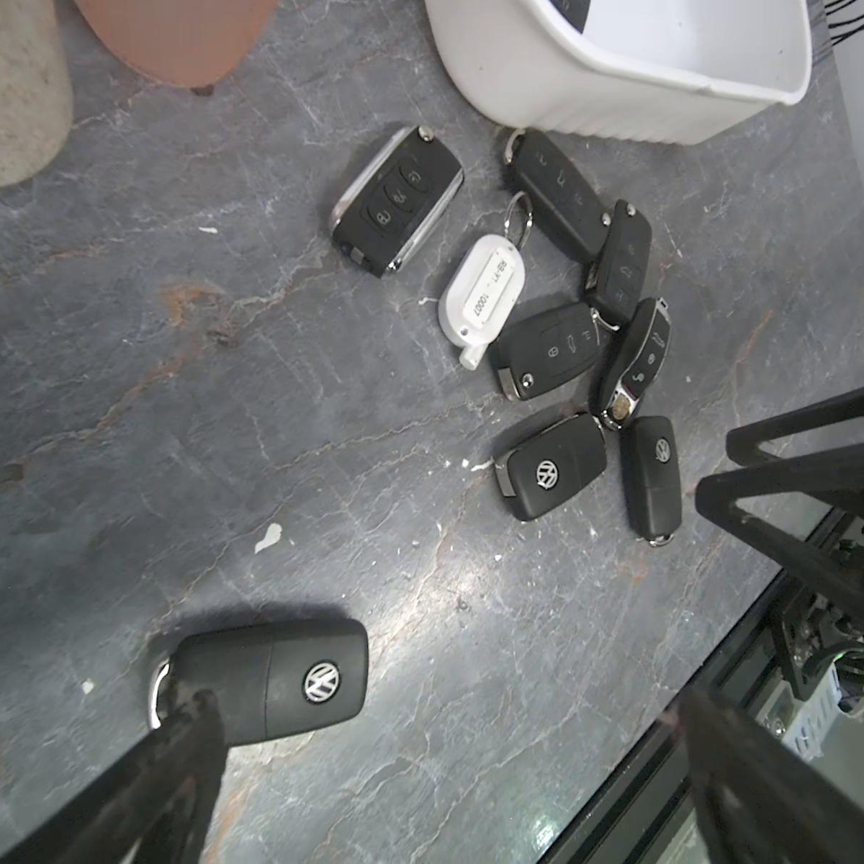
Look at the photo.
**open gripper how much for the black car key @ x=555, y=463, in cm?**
3 cm wide.

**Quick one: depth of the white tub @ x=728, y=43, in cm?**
About 31 cm.

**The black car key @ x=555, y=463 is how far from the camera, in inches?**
About 9 in from the camera.

